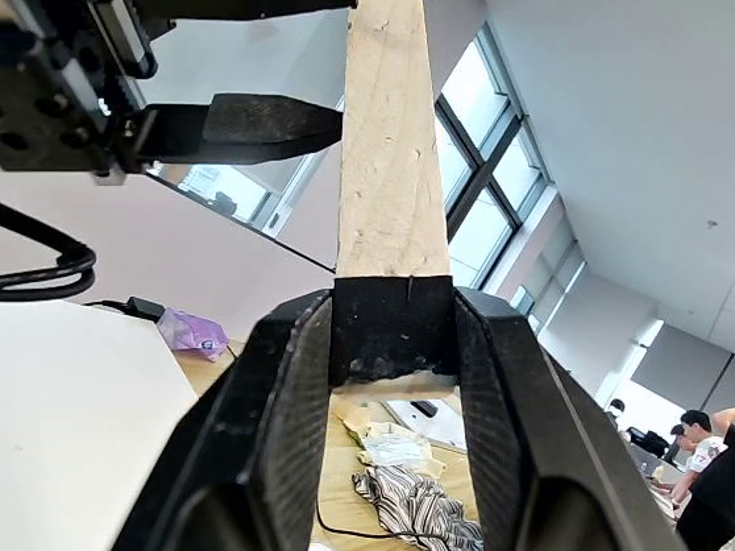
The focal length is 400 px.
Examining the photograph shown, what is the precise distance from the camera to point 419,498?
0.79m

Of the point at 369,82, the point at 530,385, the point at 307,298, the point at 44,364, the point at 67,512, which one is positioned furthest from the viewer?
the point at 44,364

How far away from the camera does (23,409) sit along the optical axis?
1.662ft

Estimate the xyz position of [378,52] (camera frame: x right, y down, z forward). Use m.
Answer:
(0.004, -0.072, 0.131)

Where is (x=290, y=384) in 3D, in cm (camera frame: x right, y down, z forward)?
(-1.2, 1.7, 6.4)

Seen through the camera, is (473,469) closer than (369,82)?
Yes

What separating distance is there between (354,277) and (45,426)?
1.929 feet

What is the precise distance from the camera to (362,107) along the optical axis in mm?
122

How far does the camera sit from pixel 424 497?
78.5 cm

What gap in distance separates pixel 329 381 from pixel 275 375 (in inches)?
1.15

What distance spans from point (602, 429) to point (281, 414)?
0.155 ft

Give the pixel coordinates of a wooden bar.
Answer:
[386, 129]

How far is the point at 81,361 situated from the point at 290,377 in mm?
764

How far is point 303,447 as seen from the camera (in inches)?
2.75

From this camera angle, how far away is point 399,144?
0.12 m

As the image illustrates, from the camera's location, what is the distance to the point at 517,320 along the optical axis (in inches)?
2.79

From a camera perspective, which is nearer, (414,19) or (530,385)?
(530,385)

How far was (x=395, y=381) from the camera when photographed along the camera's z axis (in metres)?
0.09
